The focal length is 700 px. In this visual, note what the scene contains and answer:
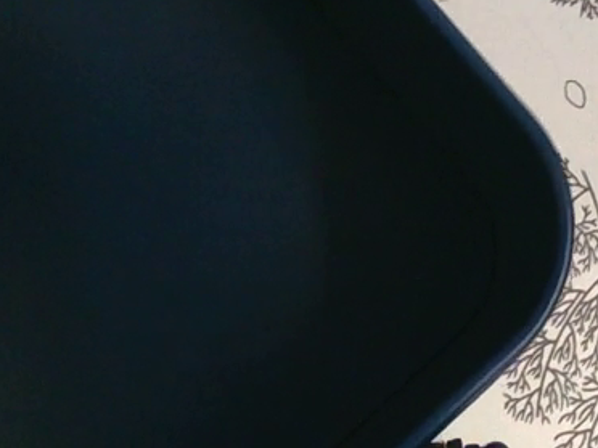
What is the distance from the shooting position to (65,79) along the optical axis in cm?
13.8

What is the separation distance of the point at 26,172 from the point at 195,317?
3.9 cm

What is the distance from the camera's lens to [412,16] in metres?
0.111

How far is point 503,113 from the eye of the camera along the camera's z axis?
10.6 centimetres

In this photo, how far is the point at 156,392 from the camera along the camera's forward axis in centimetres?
13.2

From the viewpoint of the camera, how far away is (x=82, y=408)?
132mm

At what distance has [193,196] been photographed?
0.135m

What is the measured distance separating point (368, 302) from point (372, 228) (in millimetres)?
14

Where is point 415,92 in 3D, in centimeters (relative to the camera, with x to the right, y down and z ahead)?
(2.1, -2.4, 12.6)

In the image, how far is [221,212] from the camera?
0.442ft

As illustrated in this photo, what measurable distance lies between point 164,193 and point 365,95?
0.136 ft

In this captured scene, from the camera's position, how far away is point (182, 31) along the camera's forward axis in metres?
0.138

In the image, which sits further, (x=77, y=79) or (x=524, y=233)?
(x=77, y=79)

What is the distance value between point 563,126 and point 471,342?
0.053m

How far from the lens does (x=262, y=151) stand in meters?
0.135

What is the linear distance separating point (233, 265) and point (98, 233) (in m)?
0.024

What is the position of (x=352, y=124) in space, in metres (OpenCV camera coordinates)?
(0.011, -0.019, 0.134)

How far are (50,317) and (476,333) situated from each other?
2.97 inches

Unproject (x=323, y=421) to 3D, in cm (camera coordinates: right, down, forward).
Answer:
(0.5, 3.6, 12.9)
